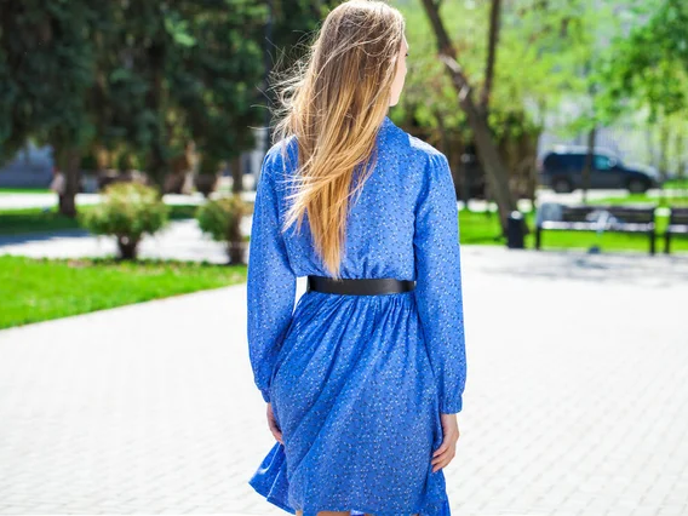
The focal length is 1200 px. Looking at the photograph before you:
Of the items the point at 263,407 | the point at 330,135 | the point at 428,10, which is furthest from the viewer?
the point at 428,10

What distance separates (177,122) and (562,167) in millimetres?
24098

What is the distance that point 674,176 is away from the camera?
74625 mm

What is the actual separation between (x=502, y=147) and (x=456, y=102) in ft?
29.7

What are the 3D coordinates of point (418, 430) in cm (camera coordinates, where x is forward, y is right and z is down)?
(300, 19, 43)

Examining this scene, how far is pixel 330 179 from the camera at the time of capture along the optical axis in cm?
294

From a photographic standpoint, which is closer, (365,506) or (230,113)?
(365,506)

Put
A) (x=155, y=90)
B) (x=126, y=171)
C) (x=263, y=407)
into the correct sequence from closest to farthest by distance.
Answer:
(x=263, y=407)
(x=155, y=90)
(x=126, y=171)

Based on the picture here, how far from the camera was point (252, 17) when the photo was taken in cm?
3656

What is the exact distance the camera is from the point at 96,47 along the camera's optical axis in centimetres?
2805

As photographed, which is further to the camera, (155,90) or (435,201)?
(155,90)

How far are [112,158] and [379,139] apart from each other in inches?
1176

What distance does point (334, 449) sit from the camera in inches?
118

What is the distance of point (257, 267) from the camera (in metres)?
3.12

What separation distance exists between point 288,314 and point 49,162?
191 ft

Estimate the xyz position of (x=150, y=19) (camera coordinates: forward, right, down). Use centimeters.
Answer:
(3020, -488, -601)

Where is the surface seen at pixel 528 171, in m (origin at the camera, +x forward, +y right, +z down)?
(41.03, 6.34, -2.97)

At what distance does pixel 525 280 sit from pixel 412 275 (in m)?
12.6

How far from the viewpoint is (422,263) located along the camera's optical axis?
3016mm

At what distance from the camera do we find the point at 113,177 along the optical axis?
4428cm

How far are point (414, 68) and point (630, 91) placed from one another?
5288mm

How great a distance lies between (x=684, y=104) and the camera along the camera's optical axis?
90.4 feet
